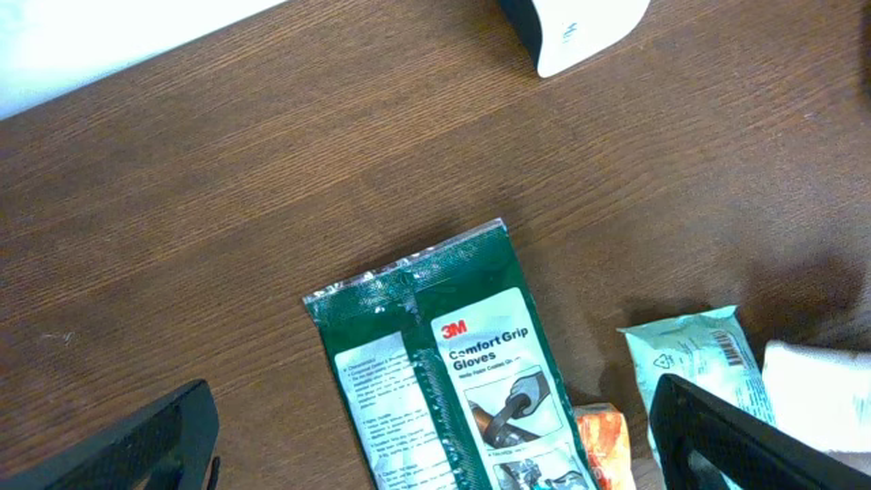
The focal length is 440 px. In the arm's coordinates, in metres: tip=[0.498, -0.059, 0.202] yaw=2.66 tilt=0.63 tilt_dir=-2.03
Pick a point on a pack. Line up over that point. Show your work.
Pack: pixel (449, 379)
Going straight down, the gripper lands at: (439, 349)
Offset right in the picture ≈ 0.006 m
Offset up in the picture ≈ -0.018 m
Picture right, in the arm's axes = (cos(yaw), sin(yaw)) = (cos(2.66), sin(2.66)) = (-0.886, 0.463)
Picture up, in the arm's axes = (-sin(yaw), cos(yaw)) = (-0.463, -0.886)
Move = offset right × picture right + offset up × picture up = 0.006 × (-0.886, 0.463) + (-0.018) × (-0.463, -0.886) = (0.003, 0.019) m
Goal = tip + move = (0.498, -0.059) + (0.003, 0.019) = (0.501, -0.040) m
Distance to move = √(0.003² + 0.019²) = 0.019 m
Lined up already (within 0.02 m)? 0.019 < 0.02, so yes
